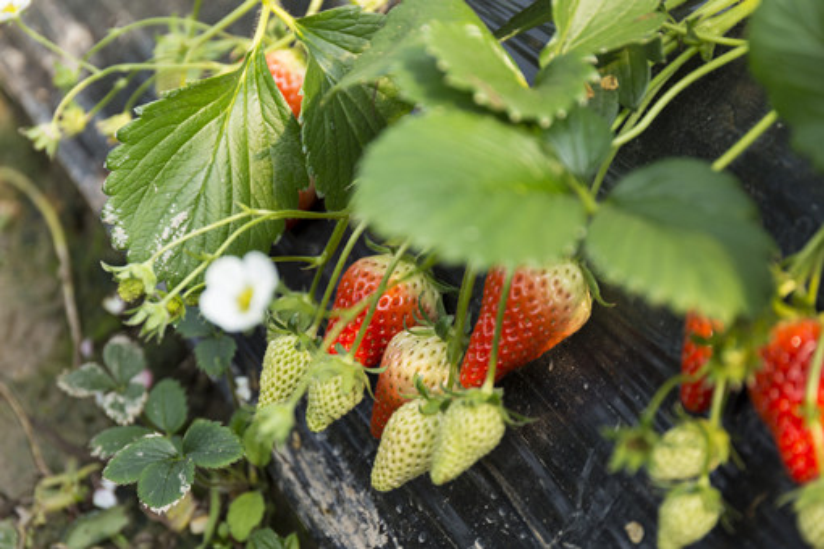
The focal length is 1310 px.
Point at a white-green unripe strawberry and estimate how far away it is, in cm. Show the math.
Position in the image: (404, 446)
Edge pixels: (382, 491), (422, 402)
Apparent size = √((422 - 382)² + (491 - 402)²) = 98 px
Physical size ≈ 2.8 cm
Depth = focal length · physical size / apparent size = 1310 · 2.8 / 98 = 37.4 cm
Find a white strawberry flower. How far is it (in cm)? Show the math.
Position in the image: (238, 291)
Edge pixels: (214, 323), (265, 255)
Apparent size = √((265 - 214)² + (323 - 255)²) = 85 px
Physical size ≈ 2.3 cm
Depth = focal length · physical size / apparent size = 1310 · 2.3 / 85 = 35.4 cm
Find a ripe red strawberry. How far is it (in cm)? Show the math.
Position in the image: (525, 318)
Edge pixels: (461, 373), (580, 272)
Apparent size = √((580 - 461)² + (373 - 272)²) = 156 px
Physical size ≈ 4.4 cm
Depth = focal length · physical size / apparent size = 1310 · 4.4 / 156 = 36.9 cm
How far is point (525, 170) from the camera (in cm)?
30.8
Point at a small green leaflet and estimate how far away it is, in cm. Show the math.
Position in the image: (204, 168)
Edge pixels: (118, 247), (280, 96)
Apparent size = √((280 - 118)² + (247 - 96)²) = 221 px
Physical size ≈ 7.0 cm
Depth = focal length · physical size / apparent size = 1310 · 7.0 / 221 = 41.5 cm
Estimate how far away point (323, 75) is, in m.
0.41
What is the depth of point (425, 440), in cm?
36.6
